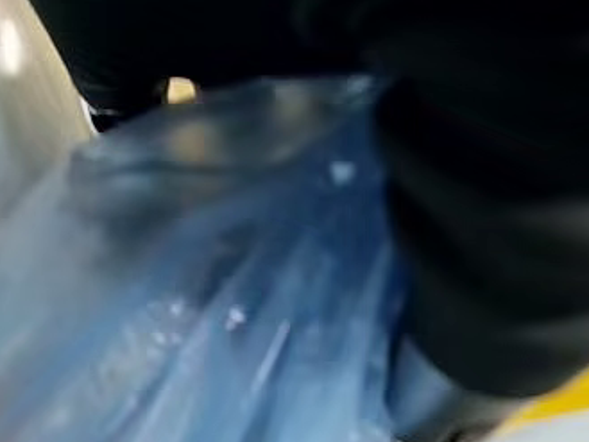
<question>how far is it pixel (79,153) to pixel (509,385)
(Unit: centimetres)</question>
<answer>~11.6 cm</answer>
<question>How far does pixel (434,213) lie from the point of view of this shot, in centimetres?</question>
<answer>~6.5 cm</answer>
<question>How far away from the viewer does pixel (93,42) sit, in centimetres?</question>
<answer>~8.9 cm</answer>
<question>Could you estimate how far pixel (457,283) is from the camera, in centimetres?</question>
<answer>~6.8 cm</answer>
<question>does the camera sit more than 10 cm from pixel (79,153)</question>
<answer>Yes</answer>
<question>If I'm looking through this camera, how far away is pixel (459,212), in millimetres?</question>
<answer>~61 mm</answer>
